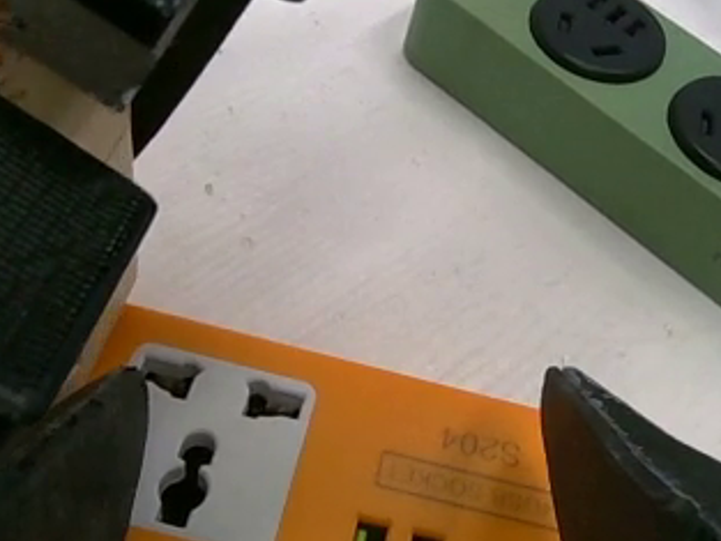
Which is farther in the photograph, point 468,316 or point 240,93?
point 240,93

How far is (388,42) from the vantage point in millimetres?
249

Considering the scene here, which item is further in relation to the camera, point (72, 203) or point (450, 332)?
point (450, 332)

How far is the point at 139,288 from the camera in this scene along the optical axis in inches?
7.85

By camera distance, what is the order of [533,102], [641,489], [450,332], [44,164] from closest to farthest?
[44,164] → [641,489] → [450,332] → [533,102]

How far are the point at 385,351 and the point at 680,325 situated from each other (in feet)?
0.238

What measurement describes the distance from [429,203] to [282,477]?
96mm

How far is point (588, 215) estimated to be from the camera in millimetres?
228

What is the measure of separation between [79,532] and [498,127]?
0.157 meters

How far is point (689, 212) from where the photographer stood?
21.0cm

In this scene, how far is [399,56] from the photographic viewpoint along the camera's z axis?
247 millimetres

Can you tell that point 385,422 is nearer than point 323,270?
Yes

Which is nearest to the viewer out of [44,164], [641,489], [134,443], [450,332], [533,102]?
[44,164]

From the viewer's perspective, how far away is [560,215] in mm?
226

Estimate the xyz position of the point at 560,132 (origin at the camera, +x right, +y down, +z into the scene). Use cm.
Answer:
(5.0, -3.5, 22.3)

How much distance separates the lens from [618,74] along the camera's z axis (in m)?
0.214

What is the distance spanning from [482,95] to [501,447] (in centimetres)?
11.2

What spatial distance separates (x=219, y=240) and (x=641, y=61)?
111 millimetres

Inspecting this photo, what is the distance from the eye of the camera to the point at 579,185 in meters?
0.229

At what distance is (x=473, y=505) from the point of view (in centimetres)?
14.7

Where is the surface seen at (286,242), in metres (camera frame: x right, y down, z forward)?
(-0.017, -0.007, 0.211)

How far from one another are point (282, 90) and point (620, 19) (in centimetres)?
8.9

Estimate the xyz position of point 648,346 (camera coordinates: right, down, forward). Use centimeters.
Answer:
(6.8, 1.8, 20.9)
